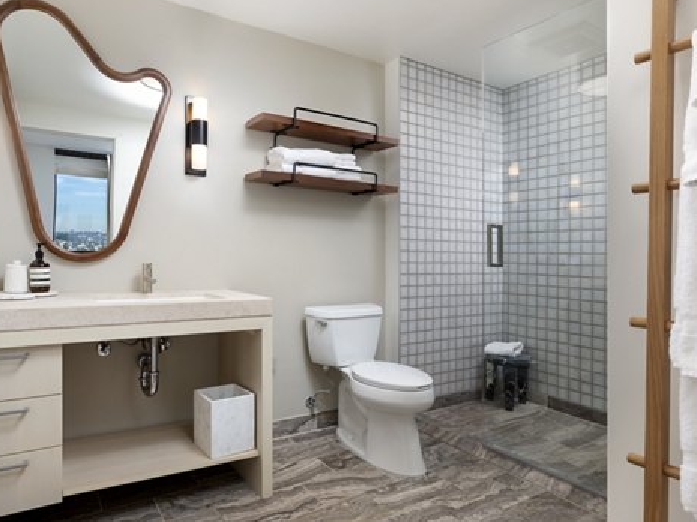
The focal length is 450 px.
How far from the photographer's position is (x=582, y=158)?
260 cm

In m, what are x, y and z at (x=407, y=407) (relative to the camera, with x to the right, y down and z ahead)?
(0.27, 0.69, 2.11)

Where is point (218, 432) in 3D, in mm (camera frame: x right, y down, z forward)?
(-550, 725, 1831)

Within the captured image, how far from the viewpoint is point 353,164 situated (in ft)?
8.72

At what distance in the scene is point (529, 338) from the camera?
2.86m

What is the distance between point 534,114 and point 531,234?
0.73 metres

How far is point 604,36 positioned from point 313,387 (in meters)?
2.40

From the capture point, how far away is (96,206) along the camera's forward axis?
2.01 meters

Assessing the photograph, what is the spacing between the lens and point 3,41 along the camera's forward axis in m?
1.79

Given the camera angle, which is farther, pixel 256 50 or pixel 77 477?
pixel 256 50

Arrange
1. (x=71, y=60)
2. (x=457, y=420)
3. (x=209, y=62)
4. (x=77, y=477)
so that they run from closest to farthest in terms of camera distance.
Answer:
(x=77, y=477), (x=71, y=60), (x=209, y=62), (x=457, y=420)

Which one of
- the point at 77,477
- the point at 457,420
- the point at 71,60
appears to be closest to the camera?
the point at 77,477

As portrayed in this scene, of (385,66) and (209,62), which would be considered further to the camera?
(385,66)

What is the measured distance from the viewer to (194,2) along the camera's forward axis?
7.30 ft

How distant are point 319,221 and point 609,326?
5.68ft

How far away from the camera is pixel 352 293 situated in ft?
9.46

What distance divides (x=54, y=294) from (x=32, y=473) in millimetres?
729

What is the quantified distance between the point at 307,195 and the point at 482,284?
1.40 meters

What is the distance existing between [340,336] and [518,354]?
1.19 m

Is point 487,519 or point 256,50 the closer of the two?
point 487,519

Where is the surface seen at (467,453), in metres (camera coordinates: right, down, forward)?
(0.64, 1.04, 2.47)

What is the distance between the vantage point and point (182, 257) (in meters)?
2.24

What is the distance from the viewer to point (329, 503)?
189 centimetres
